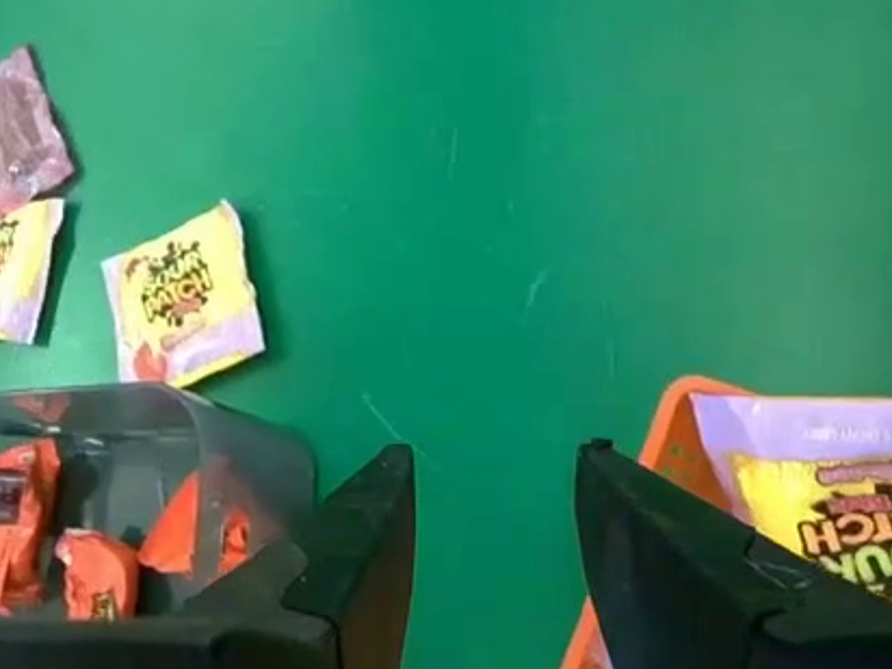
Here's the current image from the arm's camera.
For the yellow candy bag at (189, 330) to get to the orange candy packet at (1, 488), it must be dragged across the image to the left.
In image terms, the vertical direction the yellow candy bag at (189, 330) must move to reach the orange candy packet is down.
